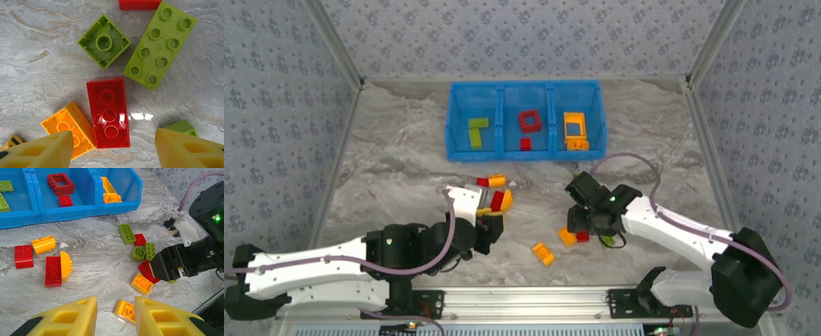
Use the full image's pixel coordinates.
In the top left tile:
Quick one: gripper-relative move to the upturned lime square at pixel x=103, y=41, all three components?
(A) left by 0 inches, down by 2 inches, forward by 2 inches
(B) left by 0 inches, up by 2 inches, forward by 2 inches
(B) left by 0 inches, up by 2 inches, forward by 2 inches
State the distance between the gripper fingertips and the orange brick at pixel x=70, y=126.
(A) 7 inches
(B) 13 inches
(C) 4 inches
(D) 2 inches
(D) 2 inches
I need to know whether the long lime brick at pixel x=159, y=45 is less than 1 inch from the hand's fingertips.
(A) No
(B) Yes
(A) No
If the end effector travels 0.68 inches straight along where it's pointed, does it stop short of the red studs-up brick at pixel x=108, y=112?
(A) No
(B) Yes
(B) Yes
